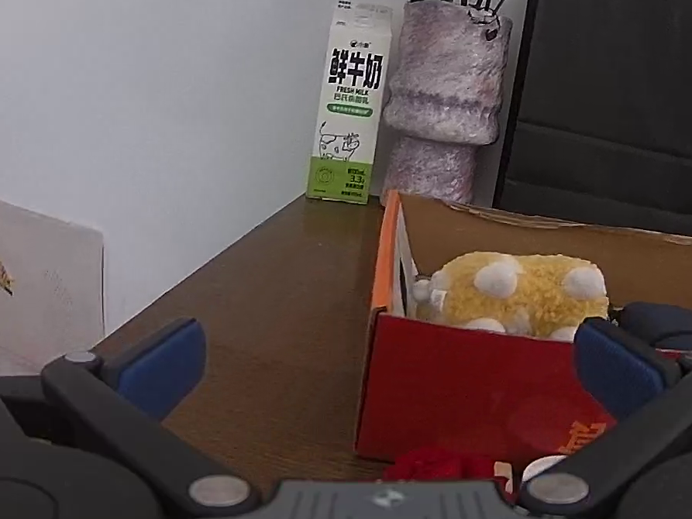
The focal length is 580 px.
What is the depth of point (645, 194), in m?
0.603
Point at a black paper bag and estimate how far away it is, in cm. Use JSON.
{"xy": [629, 67], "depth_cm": 59.3}
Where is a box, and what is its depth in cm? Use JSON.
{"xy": [346, 131], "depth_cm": 65.8}
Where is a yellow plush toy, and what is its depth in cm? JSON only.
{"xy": [513, 295], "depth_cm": 29.3}
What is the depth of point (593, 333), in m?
0.123
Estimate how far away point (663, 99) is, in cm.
58.8
